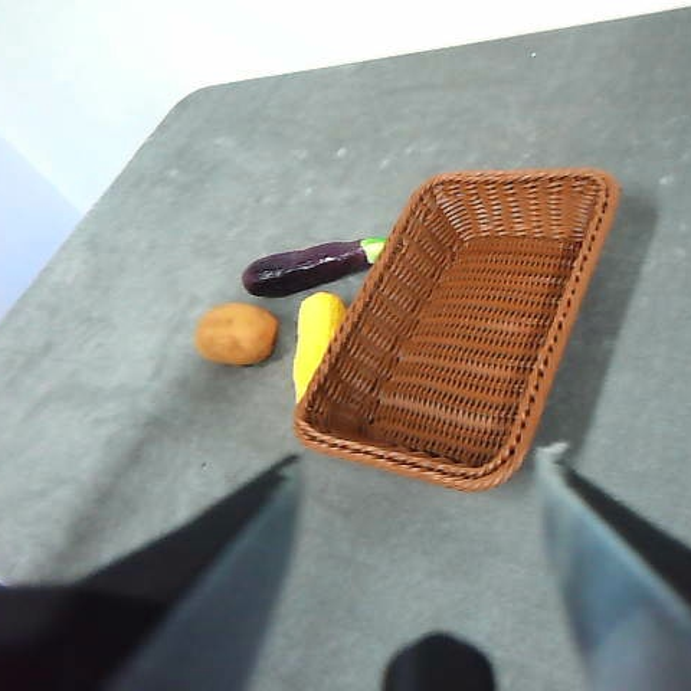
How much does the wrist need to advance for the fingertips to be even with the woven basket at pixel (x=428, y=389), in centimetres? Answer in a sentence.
Looking down the gripper's axis, the fingertips are behind the woven basket at pixel (x=428, y=389) by 36.7 centimetres.
